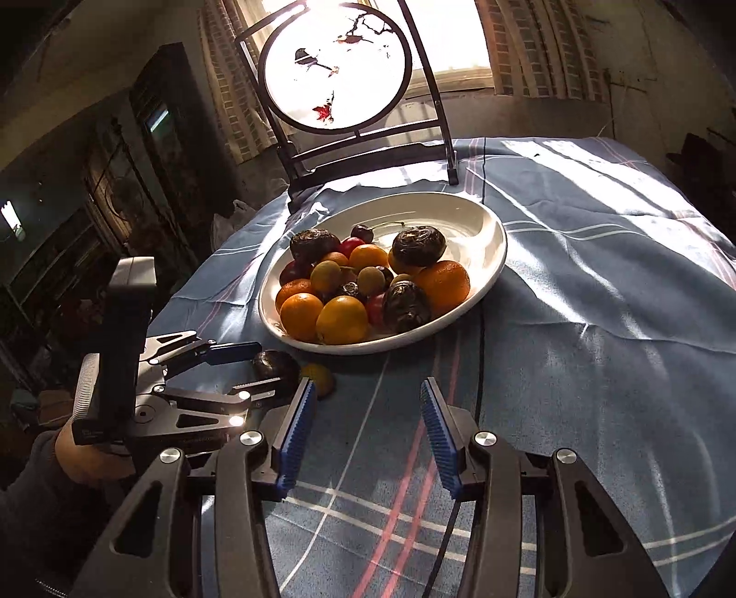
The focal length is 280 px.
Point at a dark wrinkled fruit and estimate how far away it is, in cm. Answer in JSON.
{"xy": [417, 245], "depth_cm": 20.9}
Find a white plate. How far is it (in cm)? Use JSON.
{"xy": [474, 231], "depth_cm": 28.1}
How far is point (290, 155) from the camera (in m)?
0.547
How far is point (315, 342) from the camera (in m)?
0.215
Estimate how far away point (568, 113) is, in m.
0.656
